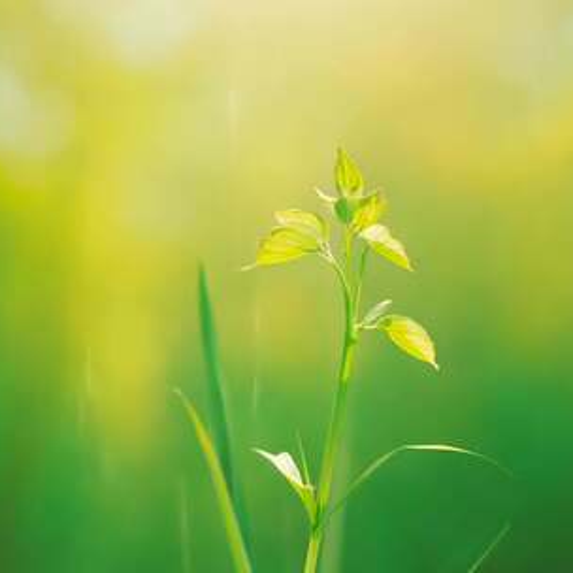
The z-distance from the camera to the narrow grass leaf near x=217, y=392 is 36 centimeters.
The backlit leaf near x=293, y=479 lies at a distance from the narrow grass leaf near x=217, y=392 of about 6 centimeters.
Between the spot at pixel x=70, y=400 and the backlit leaf near x=293, y=479, the object deeper in the scene is the spot at pixel x=70, y=400.
In camera coordinates, the spot at pixel x=127, y=342 has a depth of 49 centimeters.
The spot at pixel x=89, y=287 appears at a camera distance of 49 centimeters.
In the real scene, the spot at pixel x=127, y=342 and the spot at pixel x=70, y=400 are separated by 3 centimeters, point to point.
The direct distance between the spot at pixel x=89, y=287 and the spot at pixel x=16, y=189 works out to 5 centimeters.
The spot at pixel x=16, y=189 is at a depth of 48 centimeters.
